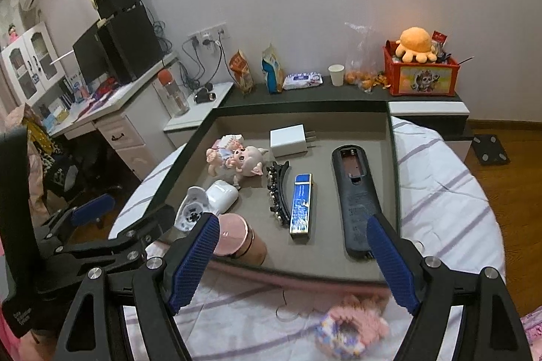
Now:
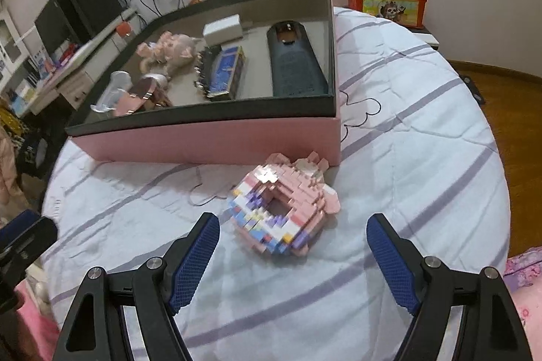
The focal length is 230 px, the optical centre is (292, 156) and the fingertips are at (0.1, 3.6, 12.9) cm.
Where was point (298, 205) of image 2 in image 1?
[365, 333]
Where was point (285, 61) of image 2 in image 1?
[353, 203]
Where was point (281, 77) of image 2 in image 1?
[351, 222]
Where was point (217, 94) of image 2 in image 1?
[297, 232]
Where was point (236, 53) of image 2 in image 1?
[308, 184]
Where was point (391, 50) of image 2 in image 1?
[437, 183]
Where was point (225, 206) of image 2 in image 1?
[307, 323]
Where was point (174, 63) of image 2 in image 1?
[243, 174]
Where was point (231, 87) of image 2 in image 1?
[308, 226]
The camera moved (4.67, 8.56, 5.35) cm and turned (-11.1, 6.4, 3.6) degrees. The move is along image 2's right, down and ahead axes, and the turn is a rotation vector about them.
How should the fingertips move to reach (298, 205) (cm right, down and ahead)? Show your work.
Match in image 1: (365, 333)
Lens distortion: too large to triangulate
Depth ~ 11.7 cm
Right of the camera = (x - centre x) * depth / focal length = (298 - 292) * 11.7 / 230 = 0.3 cm
Down from the camera = (y - centre y) * depth / focal length = (205 - 156) * 11.7 / 230 = 2.5 cm
From the fingertips = (right, down, depth) - fingertips = (0.3, 2.5, 11.7) - (0.1, 3.6, 12.9) = (0.2, -1.1, -1.2) cm
Between the fingers? maybe
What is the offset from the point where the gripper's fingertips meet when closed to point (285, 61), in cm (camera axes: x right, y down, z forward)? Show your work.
Match in image 1: (353, 203)
Lens distortion: too large to triangulate
Depth ~ 19.6 cm
Right of the camera ~ -0.6 cm
Down from the camera ~ -8.7 cm
From the fingertips = (right, down, depth) - fingertips = (-0.6, -8.7, 19.6) - (0.1, 3.6, 12.9) = (-0.7, -12.3, 6.7) cm
Between the fingers? no
